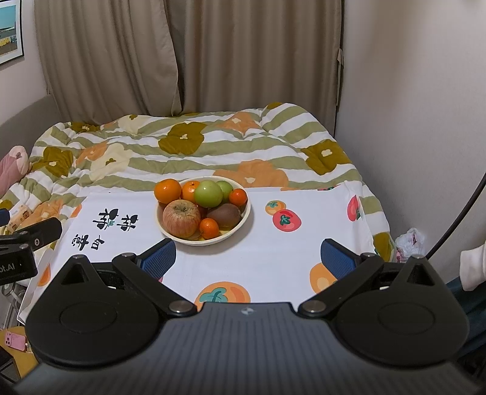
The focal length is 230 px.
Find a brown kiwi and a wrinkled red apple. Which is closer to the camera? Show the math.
Brown kiwi: pixel (225, 215), depth ≈ 43.0 cm
Wrinkled red apple: pixel (181, 218), depth ≈ 38.6 cm
Compare the depths: 38.6 < 43.0
Closer to the camera: wrinkled red apple
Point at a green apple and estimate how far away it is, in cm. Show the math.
Location: (208, 194)
Endpoints: (196, 188), (221, 200)
Size in the image = √((221 − 196)² + (200 − 188)²) = 28 px
Actual size ≈ 5.5 cm
Depth = focal length × actual size ÷ size in the image = 230 × 5.5 ÷ 28 = 45.2 cm
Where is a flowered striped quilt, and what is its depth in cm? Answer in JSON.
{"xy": [182, 146], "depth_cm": 105.9}
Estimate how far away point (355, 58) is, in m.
1.03
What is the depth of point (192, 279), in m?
0.36
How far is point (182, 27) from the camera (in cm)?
106.0
